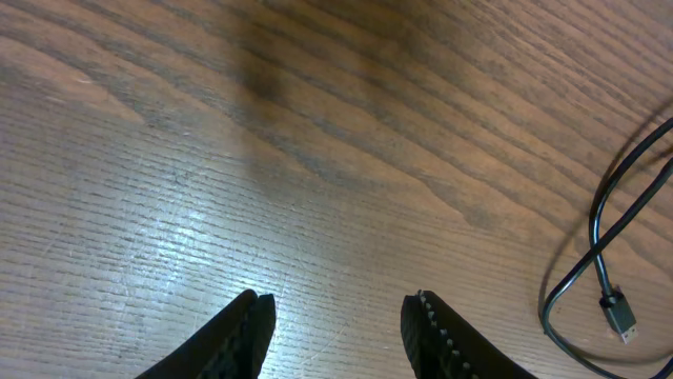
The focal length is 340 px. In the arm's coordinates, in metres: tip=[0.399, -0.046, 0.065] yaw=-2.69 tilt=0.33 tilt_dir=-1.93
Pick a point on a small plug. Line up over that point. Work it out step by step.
Small plug: pixel (615, 306)
Spot straight below the gripper: (299, 224)
Offset right in the picture ~ 0.210 m
Offset up in the picture ~ -0.072 m
Picture right, in the arm's axes = (cos(yaw), sin(yaw)) = (cos(-2.69), sin(-2.69)) = (-0.900, -0.436)
Picture up, in the arm's axes = (-sin(yaw), cos(yaw)) = (0.436, -0.900)
Move = offset right * picture right + offset up * picture up = 0.210 * (-0.900, -0.436) + (-0.072) * (0.436, -0.900) = (-0.220, -0.027) m
Target = tip + move = (0.399, -0.046) + (-0.220, -0.027) = (0.179, -0.073) m
Length of the move = sqrt((-0.220)**2 + (-0.027)**2) = 0.222 m
Already lined up (within 0.02 m)? 0.222 >= 0.02, so no
